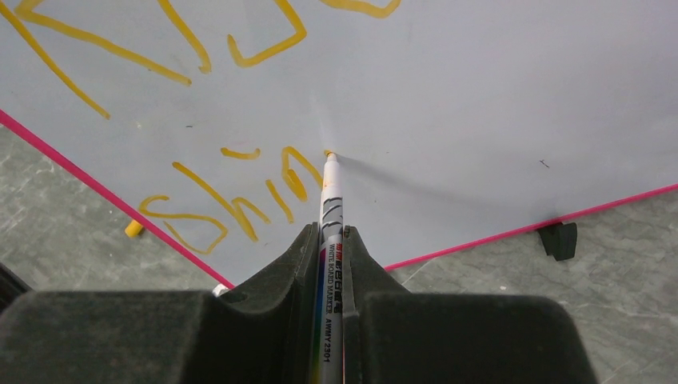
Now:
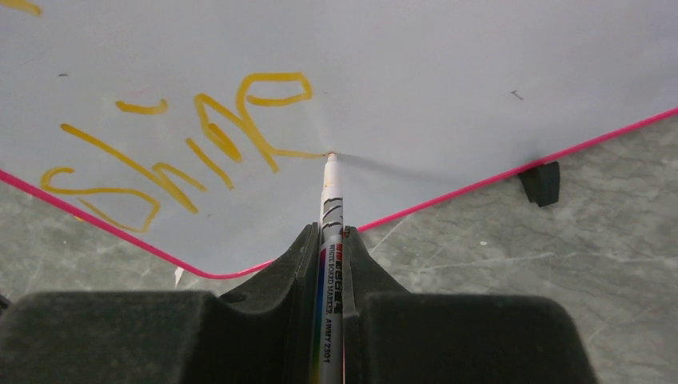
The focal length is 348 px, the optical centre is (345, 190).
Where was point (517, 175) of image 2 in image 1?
[537, 229]
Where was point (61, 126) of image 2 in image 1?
[172, 164]
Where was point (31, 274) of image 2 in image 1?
[77, 281]
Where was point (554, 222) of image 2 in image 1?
[569, 273]
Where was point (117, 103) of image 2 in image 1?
[221, 149]
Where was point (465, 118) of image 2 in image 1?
[498, 179]
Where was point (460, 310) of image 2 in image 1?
on the gripper
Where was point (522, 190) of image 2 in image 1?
[540, 242]
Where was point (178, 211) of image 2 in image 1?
[241, 238]
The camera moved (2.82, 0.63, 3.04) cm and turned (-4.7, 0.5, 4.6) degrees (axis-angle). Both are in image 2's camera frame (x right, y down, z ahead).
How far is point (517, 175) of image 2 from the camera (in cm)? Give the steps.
In image 1: (537, 229)
Lens distortion: small
Corrected for the turn = (537, 229) rotated by (4.7, -0.5, -4.6) degrees = (534, 185)
Parallax in x = 534 - 517 = 17 px
Pixels from centre = 534 - 345 = 189 px
Depth = (focal length * move right - pixels from centre * move ahead) / parallax = (348 * 2.82 - 189 * 3.04) / 17 = (981.36 - 574.56) / 17 = 406.8 / 17 = 23.9 cm
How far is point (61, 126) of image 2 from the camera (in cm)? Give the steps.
In image 1: (172, 164)
Lens distortion: small
Corrected for the turn = (172, 164) rotated by (4.7, -0.5, -4.6) degrees = (164, 149)
Parallax in x = 164 - 61 = 103 px
Pixels from centre = 164 - 345 = -181 px
Depth = (focal length * move right - pixels from centre * move ahead) / parallax = (348 * 2.82 - (-181) * 3.04) / 103 = (981.36 - (-550.24)) / 103 = 1531.6 / 103 = 14.9 cm
